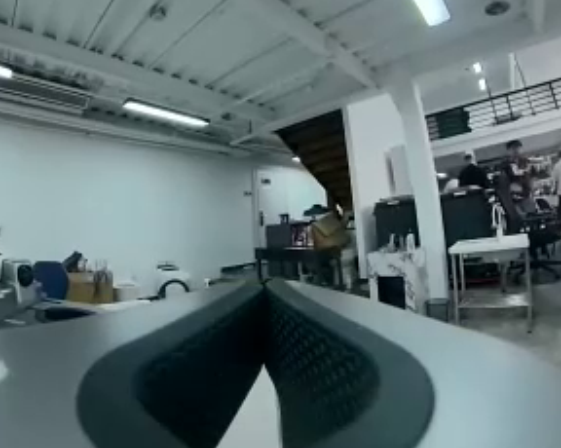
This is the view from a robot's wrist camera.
Please estimate how far the spot at pixel (147, 221) lies from the spot at pixel (129, 113). Report lengths in cm.
roughly 169 cm
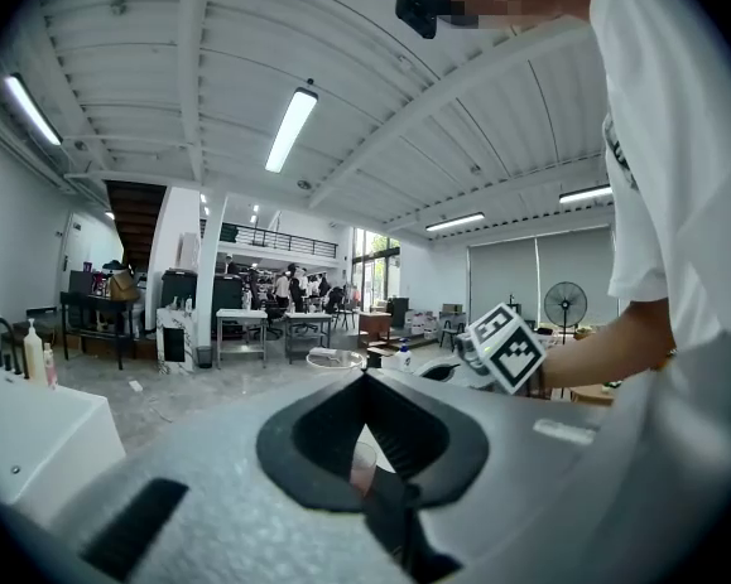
Please estimate how far the spot at pixel (395, 366) lies from the spot at pixel (346, 343). Report lengths in cm.
roughly 316 cm
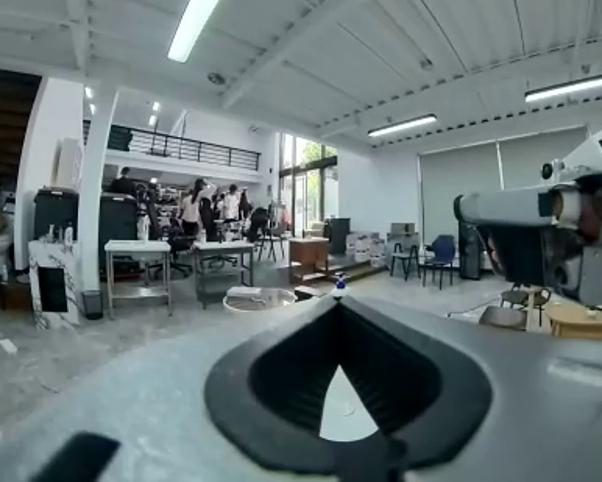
Please estimate how far the spot at pixel (279, 7) lies from the spot at pixel (398, 152). Report lengths in cm.
roughly 386 cm
